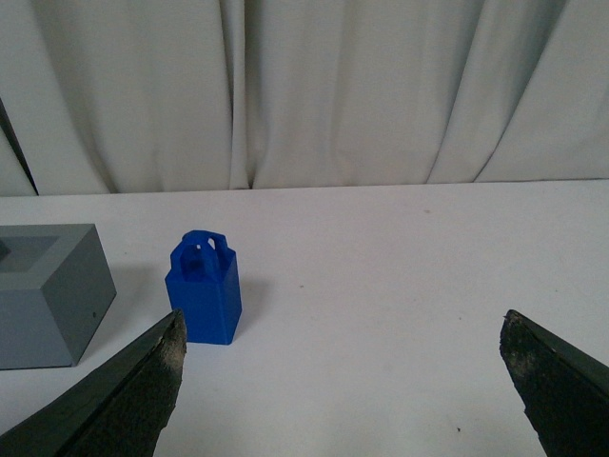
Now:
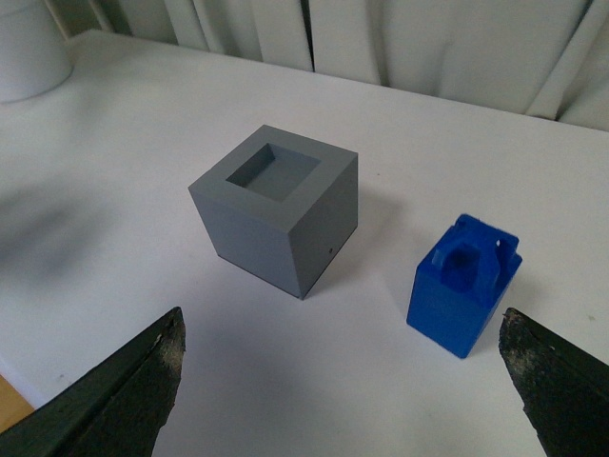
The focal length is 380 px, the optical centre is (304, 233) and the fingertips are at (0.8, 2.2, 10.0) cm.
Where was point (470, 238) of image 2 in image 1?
[191, 242]
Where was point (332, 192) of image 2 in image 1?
[78, 254]
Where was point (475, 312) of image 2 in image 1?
[213, 289]
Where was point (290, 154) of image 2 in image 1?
[25, 241]
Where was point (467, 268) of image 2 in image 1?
[199, 266]
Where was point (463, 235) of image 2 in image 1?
[187, 242]
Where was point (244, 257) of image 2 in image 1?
out of view
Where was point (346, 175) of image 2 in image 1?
[88, 240]
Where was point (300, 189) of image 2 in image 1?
[43, 257]
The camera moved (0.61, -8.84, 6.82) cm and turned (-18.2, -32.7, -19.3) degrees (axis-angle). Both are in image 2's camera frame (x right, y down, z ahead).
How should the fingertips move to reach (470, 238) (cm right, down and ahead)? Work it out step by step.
Same point in image 1: (191, 242)
Lens distortion: small
Without the rotation = (191, 242) rotated by (18.2, 32.7, 19.3) degrees = (437, 115)
Parallax in y = 115 - 238 = -123 px
Pixels from centre = 115 - 233 = -118 px
Depth = (focal length * move down - pixels from centre * move ahead) / parallax = (380 * (-8.84) - (-118) * 6.82) / (-123) = (-3359.2 - (-804.76)) / (-123) = -2554.44 / (-123) = 20.8 cm
Right of the camera = (x - centre x) * depth / focal length = (470 - 304) * 20.8 / 380 = 9.1 cm
Down from the camera = (y - centre y) * depth / focal length = (238 - 233) * 20.8 / 380 = 0.3 cm
Offset = (right, down, depth) - fingertips = (9.1, 0.3, 20.8) - (0.8, 2.2, 10.0) = (8.3, -1.9, 10.8) cm
Between the fingers? no
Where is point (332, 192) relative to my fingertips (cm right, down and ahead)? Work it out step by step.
Same point in image 1: (78, 254)
Lens distortion: small
Without the rotation = (78, 254) rotated by (18.2, 32.7, 19.3) degrees = (335, 100)
Parallax in y = 100 - 192 = -92 px
Pixels from centre = 100 - 233 = -133 px
Depth = (focal length * move down - pixels from centre * move ahead) / parallax = (380 * (-8.84) - (-133) * 6.82) / (-92) = (-3359.2 - (-907.06)) / (-92) = -2452.14 / (-92) = 26.7 cm
Right of the camera = (x - centre x) * depth / focal length = (332 - 304) * 26.7 / 380 = 2.0 cm
Down from the camera = (y - centre y) * depth / focal length = (192 - 233) * 26.7 / 380 = -2.9 cm
Offset = (right, down, depth) - fingertips = (2.0, -2.9, 26.7) - (0.8, 2.2, 10.0) = (1.2, -5.1, 16.7) cm
Between the fingers? no
